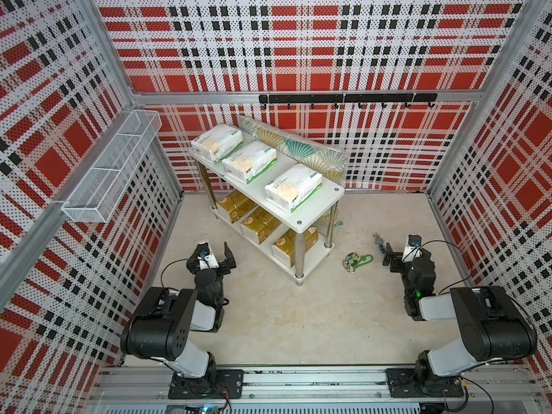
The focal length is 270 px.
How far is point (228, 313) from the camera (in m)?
0.893
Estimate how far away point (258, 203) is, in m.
0.742
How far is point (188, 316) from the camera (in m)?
0.505
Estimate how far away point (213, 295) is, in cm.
72.0
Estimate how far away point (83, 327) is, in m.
0.715
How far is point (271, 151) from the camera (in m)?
0.792
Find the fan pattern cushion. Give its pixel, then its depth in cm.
(332, 160), 80.8 cm
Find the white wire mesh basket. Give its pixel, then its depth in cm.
(94, 201), 69.3 cm
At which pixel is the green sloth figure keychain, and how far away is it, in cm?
(352, 261), 98.9 cm
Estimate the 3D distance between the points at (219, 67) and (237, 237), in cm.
58.5
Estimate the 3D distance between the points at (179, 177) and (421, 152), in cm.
107.1
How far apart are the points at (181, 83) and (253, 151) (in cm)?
38.0
